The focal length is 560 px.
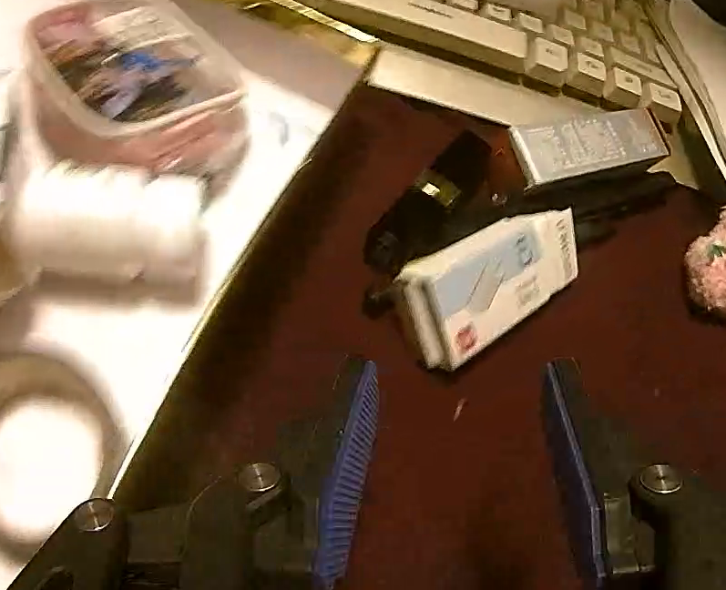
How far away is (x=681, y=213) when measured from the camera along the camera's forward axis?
0.26 meters

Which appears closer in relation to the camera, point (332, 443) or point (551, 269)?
point (332, 443)

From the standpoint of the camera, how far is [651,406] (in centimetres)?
19.5

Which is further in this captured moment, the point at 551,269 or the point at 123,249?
the point at 551,269

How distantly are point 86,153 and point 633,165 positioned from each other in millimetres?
223

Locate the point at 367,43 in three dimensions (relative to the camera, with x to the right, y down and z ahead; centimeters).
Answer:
(-0.1, -9.6, 20.1)

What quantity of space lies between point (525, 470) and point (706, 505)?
0.11m

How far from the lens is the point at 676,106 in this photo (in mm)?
259

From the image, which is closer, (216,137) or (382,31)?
(216,137)

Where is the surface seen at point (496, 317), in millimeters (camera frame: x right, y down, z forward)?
(44, 8, 183)

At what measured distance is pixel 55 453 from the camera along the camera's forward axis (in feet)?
0.46

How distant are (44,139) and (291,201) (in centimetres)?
9.3

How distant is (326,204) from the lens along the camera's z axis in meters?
0.21

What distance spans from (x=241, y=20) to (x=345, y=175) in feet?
0.27

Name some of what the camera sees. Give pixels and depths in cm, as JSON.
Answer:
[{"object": "gold-rimmed tray", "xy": [276, 203], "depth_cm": 16.0}]

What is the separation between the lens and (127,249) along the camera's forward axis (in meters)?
0.15

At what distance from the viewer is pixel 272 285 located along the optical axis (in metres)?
0.19

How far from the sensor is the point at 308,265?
0.20 m
